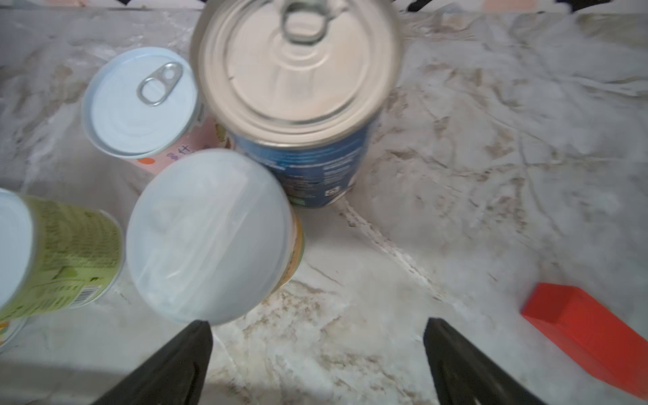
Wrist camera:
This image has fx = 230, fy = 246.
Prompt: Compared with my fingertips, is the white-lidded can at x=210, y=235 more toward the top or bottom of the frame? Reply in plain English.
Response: The white-lidded can at x=210, y=235 is nearer the top of the frame than the fingertips.

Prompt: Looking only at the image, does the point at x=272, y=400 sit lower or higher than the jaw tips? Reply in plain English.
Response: In the image, the point at x=272, y=400 appears lower than the jaw tips.

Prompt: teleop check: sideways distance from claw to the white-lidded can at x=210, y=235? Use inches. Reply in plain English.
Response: The left-right offset of the white-lidded can at x=210, y=235 with respect to the end effector is 1.9 in left.

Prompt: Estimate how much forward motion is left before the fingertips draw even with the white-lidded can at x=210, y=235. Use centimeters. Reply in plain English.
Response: The remaining forward travel before the fingers are even with the white-lidded can at x=210, y=235 is 2.1 cm.

